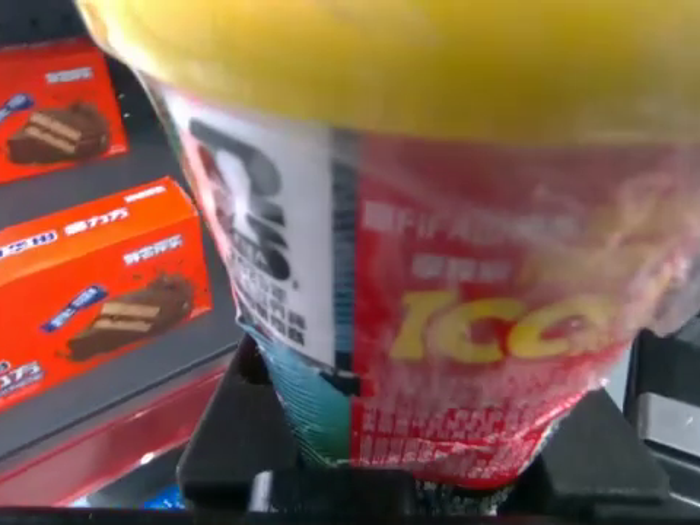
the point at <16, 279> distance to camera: 24.0 centimeters.
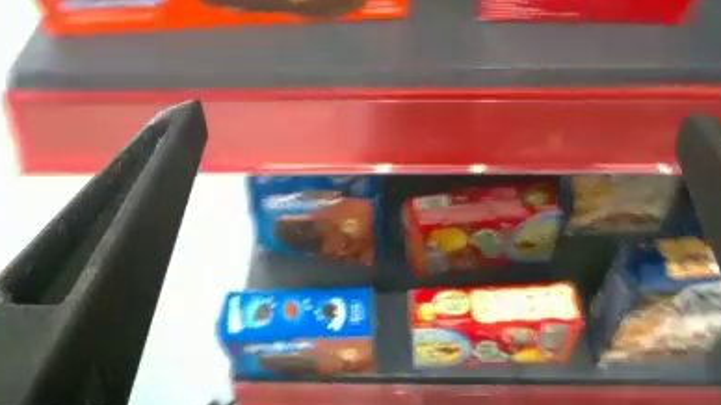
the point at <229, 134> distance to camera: 26.0 centimeters.
